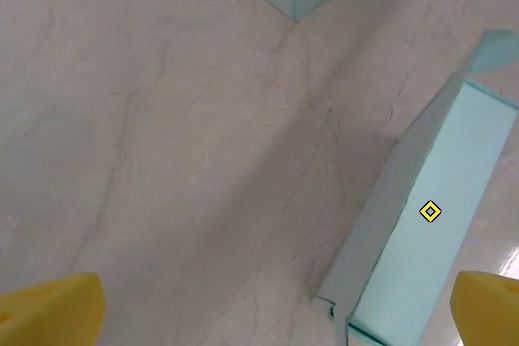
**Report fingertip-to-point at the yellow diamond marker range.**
0.112 m, roughly.

